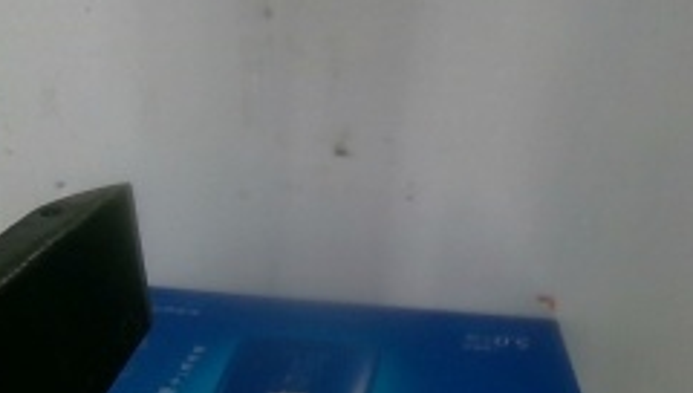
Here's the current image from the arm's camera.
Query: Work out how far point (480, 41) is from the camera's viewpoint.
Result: That's 289 mm.
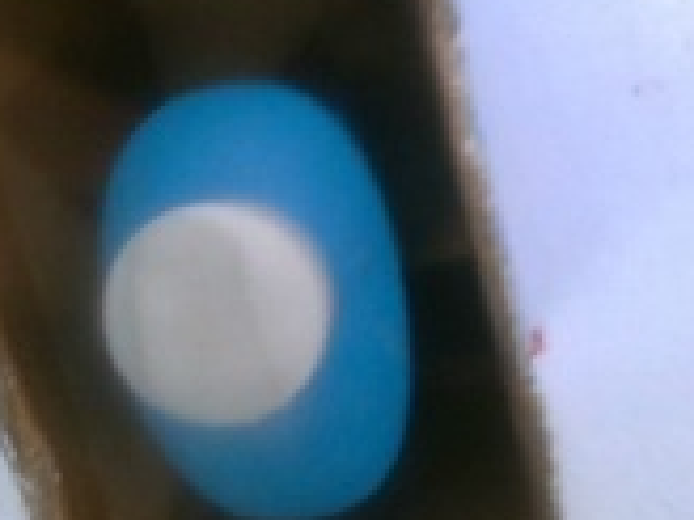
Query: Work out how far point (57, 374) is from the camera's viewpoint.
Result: That's 186 mm.
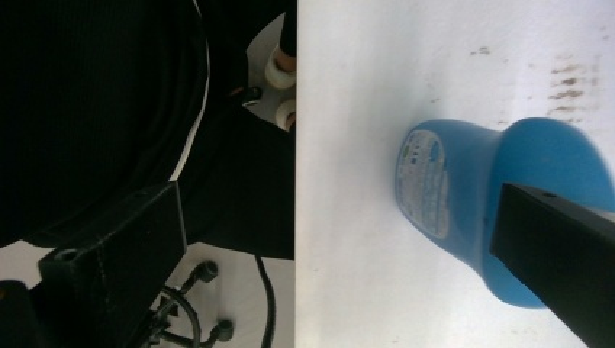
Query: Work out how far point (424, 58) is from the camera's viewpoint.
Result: That's 273 mm.
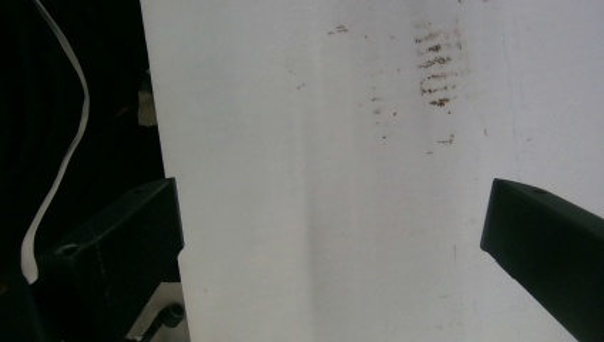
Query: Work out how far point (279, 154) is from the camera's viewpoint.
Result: That's 259 mm.
